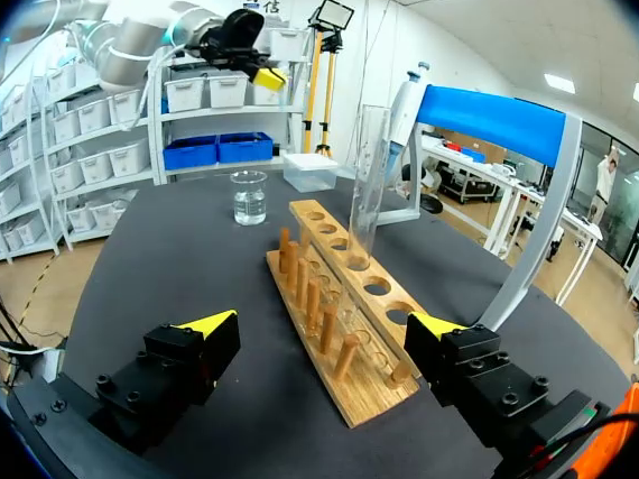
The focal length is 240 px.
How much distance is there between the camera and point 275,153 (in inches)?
71.20

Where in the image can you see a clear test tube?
(366, 184)

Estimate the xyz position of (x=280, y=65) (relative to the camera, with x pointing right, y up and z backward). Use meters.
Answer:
(-0.270, 1.172, -1.273)

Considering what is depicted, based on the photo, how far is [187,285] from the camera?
0.267 meters

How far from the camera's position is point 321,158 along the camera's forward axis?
23.46 inches

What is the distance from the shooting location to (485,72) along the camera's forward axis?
8.926 feet

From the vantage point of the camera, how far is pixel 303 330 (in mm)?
217

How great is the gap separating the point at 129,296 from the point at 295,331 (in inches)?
8.85

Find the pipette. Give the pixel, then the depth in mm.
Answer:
(399,116), 298 mm

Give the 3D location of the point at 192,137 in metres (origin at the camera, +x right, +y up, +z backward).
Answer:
(-1.189, 0.934, -1.821)

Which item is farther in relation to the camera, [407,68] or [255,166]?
[407,68]

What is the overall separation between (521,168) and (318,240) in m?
5.786

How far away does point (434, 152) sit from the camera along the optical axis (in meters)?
1.761

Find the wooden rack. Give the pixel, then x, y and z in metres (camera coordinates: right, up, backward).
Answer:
(343,318), at (0.024, -0.078, -0.226)

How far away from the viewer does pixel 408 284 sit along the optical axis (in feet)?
0.991

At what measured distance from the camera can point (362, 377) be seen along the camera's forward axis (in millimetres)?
174

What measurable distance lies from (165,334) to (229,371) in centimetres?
14.6

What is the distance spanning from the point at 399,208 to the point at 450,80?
357.5 cm

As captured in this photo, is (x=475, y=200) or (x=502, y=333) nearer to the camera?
(x=502, y=333)

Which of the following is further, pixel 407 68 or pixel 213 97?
pixel 407 68
